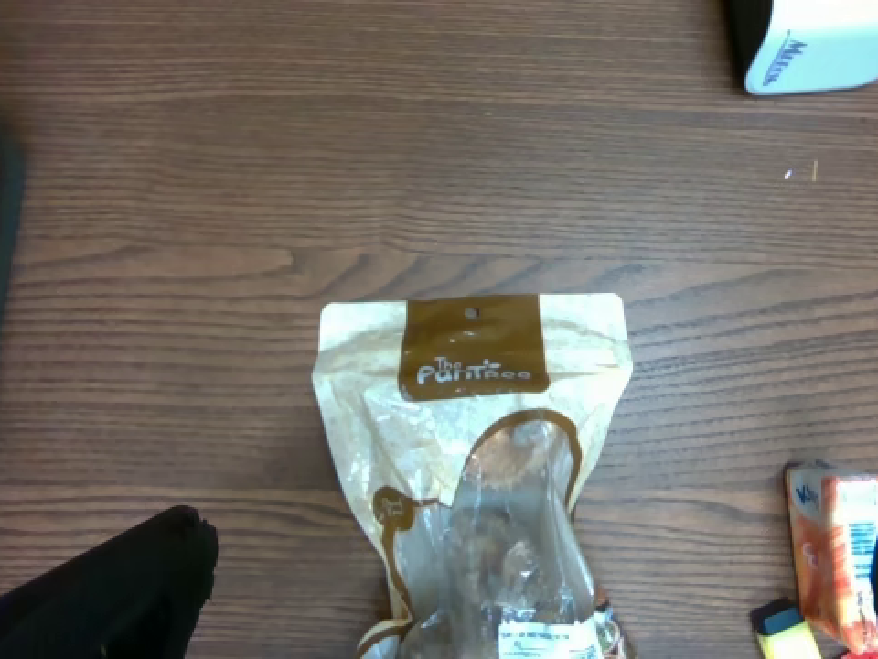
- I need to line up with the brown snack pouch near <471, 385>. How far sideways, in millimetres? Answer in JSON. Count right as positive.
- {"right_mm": -25}
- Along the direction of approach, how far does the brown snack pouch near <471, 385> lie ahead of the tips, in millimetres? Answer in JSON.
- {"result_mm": 165}
